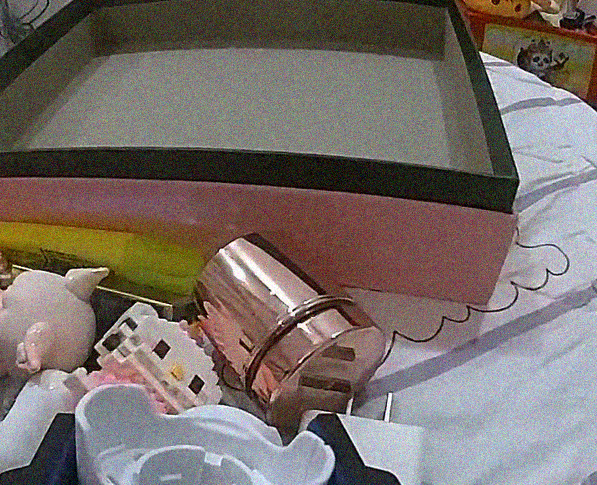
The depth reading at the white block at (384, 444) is 0.136 m.
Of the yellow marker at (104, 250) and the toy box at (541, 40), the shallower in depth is the yellow marker.
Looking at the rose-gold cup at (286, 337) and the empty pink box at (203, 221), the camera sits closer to the rose-gold cup.
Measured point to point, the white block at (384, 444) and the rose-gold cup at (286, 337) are 0.043 m apart.
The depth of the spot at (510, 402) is 0.164 m.
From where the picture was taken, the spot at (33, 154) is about 0.183 m away.
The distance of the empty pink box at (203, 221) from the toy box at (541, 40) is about 0.951 m.
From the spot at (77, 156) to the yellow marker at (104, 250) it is 0.041 m.
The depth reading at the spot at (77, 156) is 0.180 m.
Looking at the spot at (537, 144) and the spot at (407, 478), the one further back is the spot at (537, 144).
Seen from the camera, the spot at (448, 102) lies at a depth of 0.296 m.
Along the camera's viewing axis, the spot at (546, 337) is 0.183 m out.
